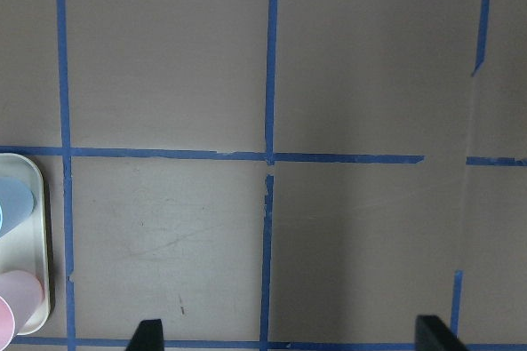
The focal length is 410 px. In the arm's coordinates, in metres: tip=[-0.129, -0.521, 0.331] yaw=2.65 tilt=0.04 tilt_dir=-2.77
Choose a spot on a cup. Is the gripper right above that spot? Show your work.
Cup: at (18, 299)
Spot straight below the gripper: (260, 202)
Offset right in the picture ≈ -0.264 m
Offset up in the picture ≈ -0.089 m
Picture right, in the arm's axes = (cos(yaw), sin(yaw)) = (cos(2.65), sin(2.65)) = (-0.882, 0.472)
Picture up, in the arm's axes = (-sin(yaw), cos(yaw)) = (-0.472, -0.882)
Move = offset right × picture right + offset up × picture up = -0.264 × (-0.882, 0.472) + (-0.089) × (-0.472, -0.882) = (0.275, -0.046) m
Goal = tip + move = (-0.129, -0.521) + (0.275, -0.046) = (0.146, -0.567) m
Length of the move = √(0.275² + (-0.046)²) = 0.279 m
Lined up (within 0.02 m)? 0.279 ≥ 0.02, so no
